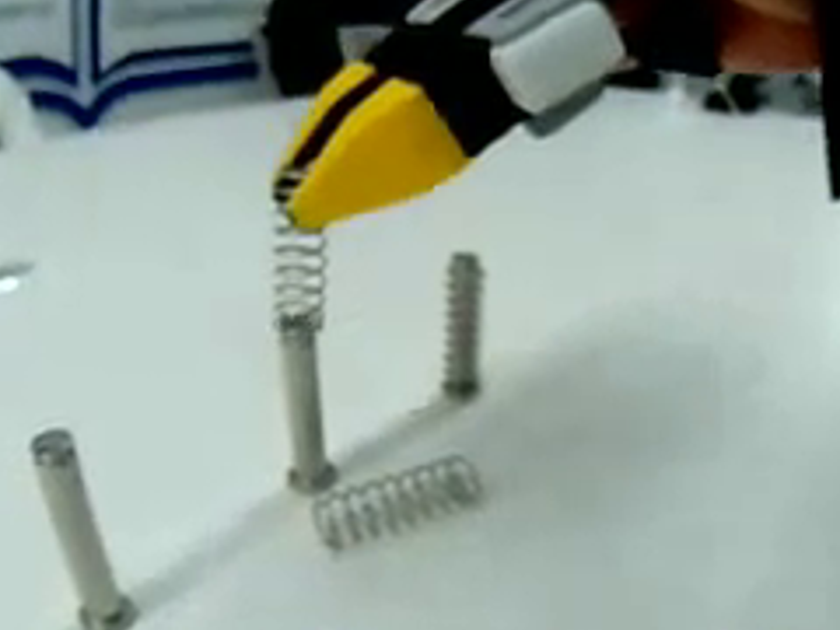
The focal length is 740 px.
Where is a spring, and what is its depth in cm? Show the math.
Position in the image: (386, 505)
Opposite edges: (315, 526), (476, 479)
Apparent size = √((476 − 315)² + (526 − 479)²) = 168 px
Real size ≈ 5.4 cm
Depth = focal length × real size ÷ apparent size = 740 × 5.4 ÷ 168 = 23.8 cm
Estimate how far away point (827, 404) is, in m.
0.308
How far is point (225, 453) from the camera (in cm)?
25.1
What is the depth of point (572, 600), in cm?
19.6
